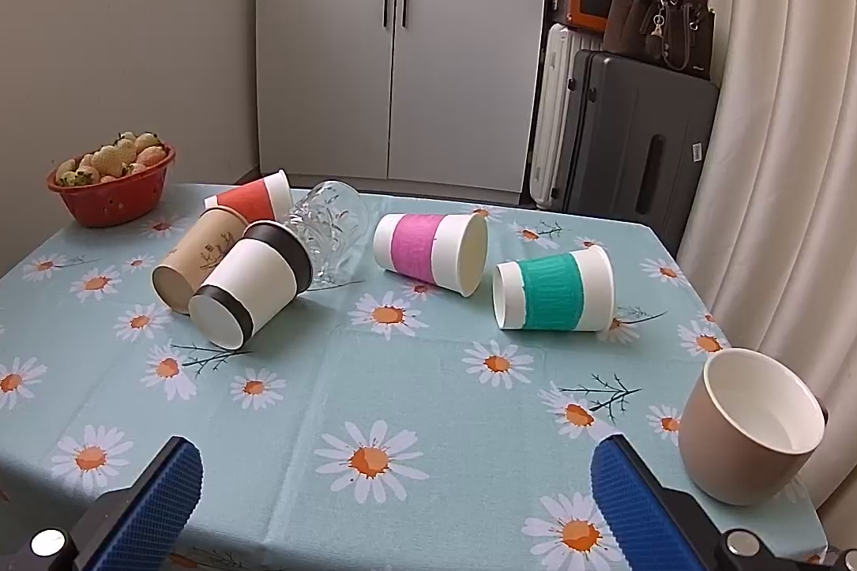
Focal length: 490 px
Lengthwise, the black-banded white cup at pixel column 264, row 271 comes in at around 10.8 cm.
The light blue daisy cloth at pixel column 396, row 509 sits 25.8 cm from the camera.
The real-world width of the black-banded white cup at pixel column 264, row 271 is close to 6.1 cm.
